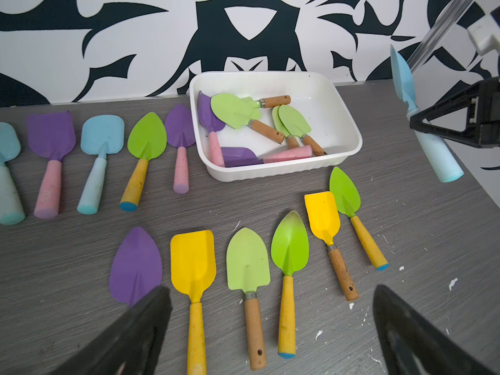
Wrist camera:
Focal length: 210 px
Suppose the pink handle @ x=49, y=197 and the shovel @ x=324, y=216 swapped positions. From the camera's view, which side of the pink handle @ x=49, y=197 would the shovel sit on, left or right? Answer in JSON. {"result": "left"}
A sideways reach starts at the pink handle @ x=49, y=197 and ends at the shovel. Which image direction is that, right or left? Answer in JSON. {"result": "right"}
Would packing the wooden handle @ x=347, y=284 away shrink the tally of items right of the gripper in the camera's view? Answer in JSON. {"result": "yes"}
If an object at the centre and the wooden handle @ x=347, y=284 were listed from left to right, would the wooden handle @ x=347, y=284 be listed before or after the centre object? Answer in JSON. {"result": "after"}
